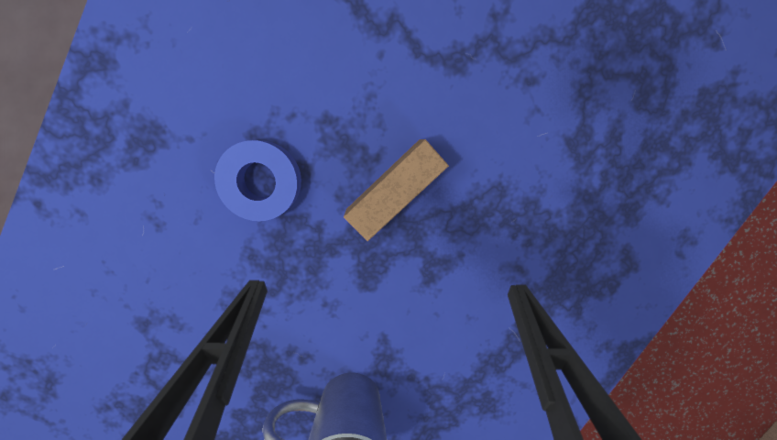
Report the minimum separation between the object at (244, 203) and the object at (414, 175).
0.044 m
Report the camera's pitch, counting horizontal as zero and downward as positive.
77°
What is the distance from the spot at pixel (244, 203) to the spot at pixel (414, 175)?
0.144 m
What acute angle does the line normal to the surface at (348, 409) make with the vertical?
85°
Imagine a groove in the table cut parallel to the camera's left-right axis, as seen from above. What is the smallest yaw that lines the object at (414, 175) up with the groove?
43°
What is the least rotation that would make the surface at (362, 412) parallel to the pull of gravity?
5°
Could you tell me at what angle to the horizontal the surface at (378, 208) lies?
0°
